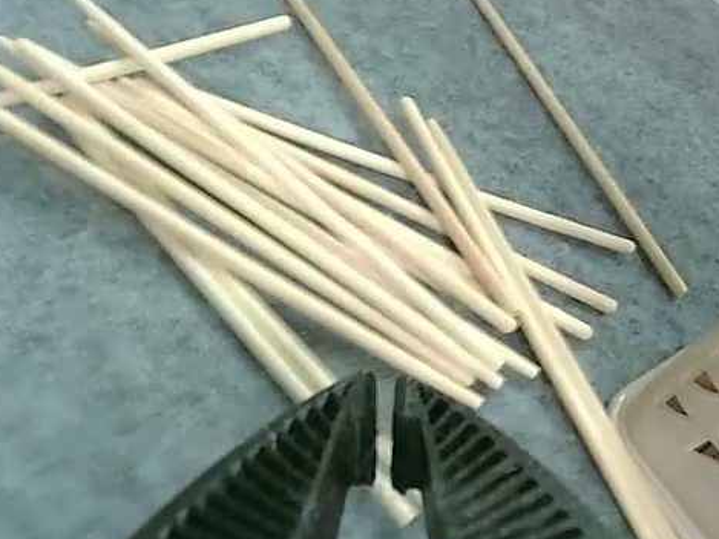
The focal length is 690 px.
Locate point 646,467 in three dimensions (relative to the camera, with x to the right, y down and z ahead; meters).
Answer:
(0.091, 0.063, 0.219)

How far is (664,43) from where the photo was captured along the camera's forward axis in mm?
379

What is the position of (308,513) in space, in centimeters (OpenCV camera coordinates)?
(-0.7, 3.2, 9.4)

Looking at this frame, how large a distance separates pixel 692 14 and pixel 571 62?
11.8 centimetres

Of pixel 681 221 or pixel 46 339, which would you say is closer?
pixel 46 339

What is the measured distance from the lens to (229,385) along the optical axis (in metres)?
0.214

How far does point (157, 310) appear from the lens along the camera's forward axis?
223 millimetres

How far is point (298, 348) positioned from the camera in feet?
0.722

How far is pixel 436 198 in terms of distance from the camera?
0.861 ft

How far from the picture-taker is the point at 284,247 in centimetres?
24.5

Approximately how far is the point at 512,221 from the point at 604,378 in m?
0.071

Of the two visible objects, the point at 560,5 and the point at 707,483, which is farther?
the point at 560,5

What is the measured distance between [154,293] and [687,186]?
0.770ft

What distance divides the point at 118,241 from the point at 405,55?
0.524 ft

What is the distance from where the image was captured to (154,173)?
0.237m

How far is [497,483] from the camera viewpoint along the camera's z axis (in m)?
0.098

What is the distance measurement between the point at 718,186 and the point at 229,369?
0.783 feet

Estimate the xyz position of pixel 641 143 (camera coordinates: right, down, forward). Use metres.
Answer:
(0.133, -0.060, 0.323)

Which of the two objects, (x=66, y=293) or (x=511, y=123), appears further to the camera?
(x=511, y=123)

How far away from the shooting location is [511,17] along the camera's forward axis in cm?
36.0

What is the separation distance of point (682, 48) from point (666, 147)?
0.095 meters
